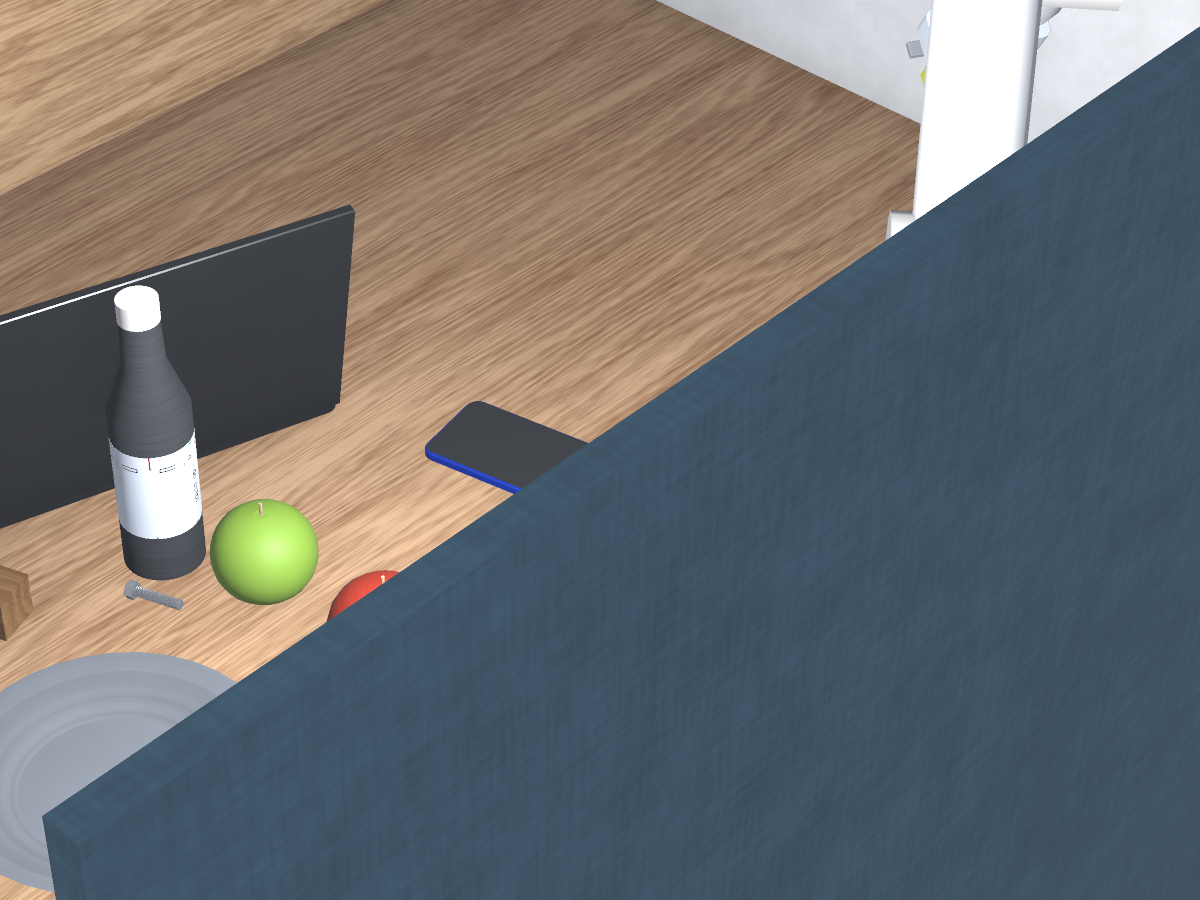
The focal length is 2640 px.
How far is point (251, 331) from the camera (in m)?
1.944
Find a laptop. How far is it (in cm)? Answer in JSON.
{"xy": [219, 341], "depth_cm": 193.2}
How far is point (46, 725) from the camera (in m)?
1.790
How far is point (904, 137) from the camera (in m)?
2.395
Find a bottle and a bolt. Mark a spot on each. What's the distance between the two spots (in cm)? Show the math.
Bottle: pixel (153, 447), depth ≈ 183.7 cm
Bolt: pixel (151, 595), depth ≈ 189.0 cm
Offset across the image ≈ 10.6 cm
Depth offset = 189.0 - 183.7 = 5.3 cm
Distance = sqrt(offset across the image^2 + depth offset^2) = sqrt(10.6^2 + 5.3^2) = 11.9 cm
